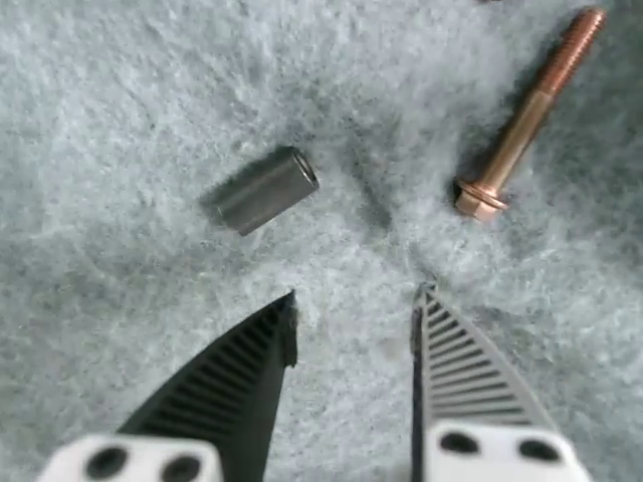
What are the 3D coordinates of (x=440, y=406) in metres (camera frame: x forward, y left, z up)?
(0.082, -0.021, -0.029)

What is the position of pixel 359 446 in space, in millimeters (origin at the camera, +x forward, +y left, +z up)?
(245, -20, -109)

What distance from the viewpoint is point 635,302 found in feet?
0.658

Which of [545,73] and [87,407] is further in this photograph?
[87,407]

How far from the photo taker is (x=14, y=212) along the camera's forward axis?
0.580ft

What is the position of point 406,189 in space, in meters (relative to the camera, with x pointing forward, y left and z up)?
(0.174, -0.033, 0.021)

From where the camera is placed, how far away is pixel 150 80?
0.504ft

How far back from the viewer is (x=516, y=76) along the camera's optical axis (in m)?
0.154

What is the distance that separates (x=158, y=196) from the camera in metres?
0.174

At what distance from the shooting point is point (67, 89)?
0.508 feet

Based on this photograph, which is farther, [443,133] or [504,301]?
[504,301]

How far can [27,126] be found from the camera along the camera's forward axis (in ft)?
0.527

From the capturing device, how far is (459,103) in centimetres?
15.8

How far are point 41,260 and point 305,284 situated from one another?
0.359 ft

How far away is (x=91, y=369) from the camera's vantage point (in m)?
0.217

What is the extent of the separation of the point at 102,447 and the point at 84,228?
12.8 centimetres

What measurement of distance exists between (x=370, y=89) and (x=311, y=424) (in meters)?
0.169

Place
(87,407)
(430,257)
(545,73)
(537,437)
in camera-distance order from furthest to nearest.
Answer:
(87,407) > (430,257) > (545,73) > (537,437)

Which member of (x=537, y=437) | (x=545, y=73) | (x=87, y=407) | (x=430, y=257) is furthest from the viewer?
(x=87, y=407)

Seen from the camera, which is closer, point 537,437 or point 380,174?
point 537,437

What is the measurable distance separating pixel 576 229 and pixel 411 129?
0.269 ft

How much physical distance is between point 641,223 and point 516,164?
0.218 feet

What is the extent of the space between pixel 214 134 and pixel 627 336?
0.668 feet
